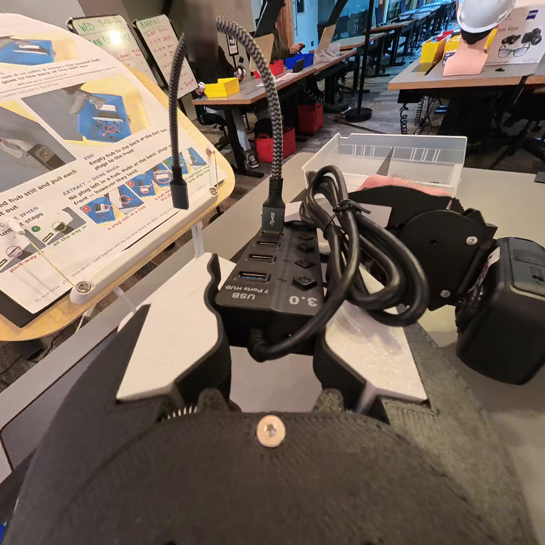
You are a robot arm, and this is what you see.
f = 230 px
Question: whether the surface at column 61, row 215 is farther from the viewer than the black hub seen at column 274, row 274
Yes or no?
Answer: yes

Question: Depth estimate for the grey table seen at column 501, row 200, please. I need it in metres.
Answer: 0.479 metres

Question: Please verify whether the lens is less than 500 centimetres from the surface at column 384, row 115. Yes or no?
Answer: yes

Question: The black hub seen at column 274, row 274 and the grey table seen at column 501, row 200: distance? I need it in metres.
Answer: 0.624 metres

